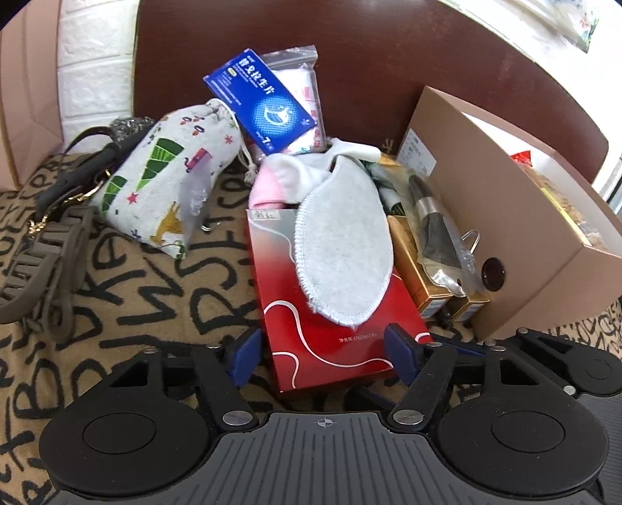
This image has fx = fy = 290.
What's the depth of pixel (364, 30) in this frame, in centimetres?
around 23.7 centimetres
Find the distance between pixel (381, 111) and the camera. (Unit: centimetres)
around 31.2 centimetres
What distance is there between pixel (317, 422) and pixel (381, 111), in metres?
around 0.343 metres
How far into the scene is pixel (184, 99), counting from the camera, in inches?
around 10.2 inches
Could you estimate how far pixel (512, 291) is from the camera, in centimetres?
around 17.5 centimetres
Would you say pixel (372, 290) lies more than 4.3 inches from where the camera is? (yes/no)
yes
